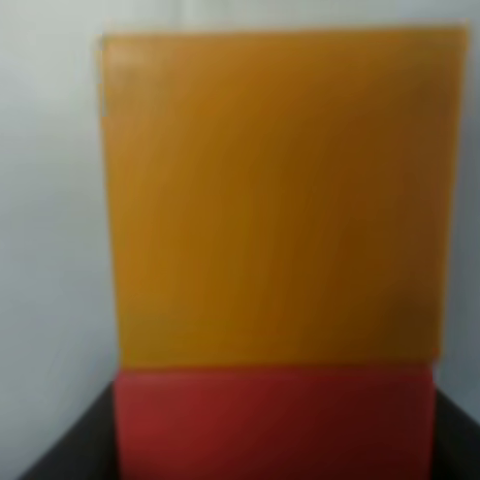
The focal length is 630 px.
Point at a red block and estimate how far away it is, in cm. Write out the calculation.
Location: (276, 417)
Edge pixels: (116, 422), (433, 422)
Apparent size = 433 - 116 = 317 px
Actual size ≈ 4.7 cm
Distance from the camera = focal length · actual size / apparent size = 630 · 4.7 / 317 = 9.3 cm
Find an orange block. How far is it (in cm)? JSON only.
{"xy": [280, 191], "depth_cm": 8.8}
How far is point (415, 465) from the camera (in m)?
0.095
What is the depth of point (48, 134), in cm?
11.1
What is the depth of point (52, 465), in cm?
9.9
